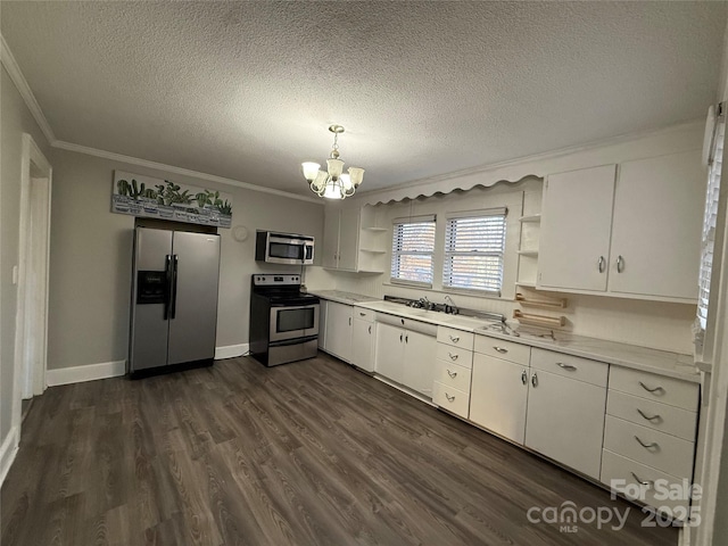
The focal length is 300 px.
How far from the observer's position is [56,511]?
1.61 metres

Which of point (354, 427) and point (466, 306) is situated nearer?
point (354, 427)

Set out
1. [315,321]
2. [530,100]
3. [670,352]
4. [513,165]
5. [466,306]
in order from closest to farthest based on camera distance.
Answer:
[530,100] → [670,352] → [513,165] → [466,306] → [315,321]

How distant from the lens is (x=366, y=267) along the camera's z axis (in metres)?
4.53

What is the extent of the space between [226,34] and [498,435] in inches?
130

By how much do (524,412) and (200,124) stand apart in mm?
3458

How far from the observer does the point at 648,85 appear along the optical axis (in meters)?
1.57

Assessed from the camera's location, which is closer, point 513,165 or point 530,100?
point 530,100

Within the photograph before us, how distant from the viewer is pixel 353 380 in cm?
364

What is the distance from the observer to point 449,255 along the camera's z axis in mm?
3660

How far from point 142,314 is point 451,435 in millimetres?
3411

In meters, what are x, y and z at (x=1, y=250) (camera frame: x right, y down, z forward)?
(-2.08, -0.13, 1.69)

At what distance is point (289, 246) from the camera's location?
14.5 feet

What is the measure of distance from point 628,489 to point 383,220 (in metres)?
3.73

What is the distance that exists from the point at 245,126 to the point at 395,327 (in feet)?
8.25

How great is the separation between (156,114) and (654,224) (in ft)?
12.1

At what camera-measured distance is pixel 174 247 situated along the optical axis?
3.40 m

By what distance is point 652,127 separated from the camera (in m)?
2.00

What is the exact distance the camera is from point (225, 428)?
8.17ft

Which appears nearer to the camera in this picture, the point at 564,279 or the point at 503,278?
the point at 564,279

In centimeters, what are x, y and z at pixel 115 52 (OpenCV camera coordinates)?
(-131, -116, 156)

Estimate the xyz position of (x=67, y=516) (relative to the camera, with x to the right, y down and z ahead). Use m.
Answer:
(-1.59, 1.31, 1.59)

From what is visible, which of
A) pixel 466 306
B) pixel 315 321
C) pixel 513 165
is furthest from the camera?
pixel 315 321
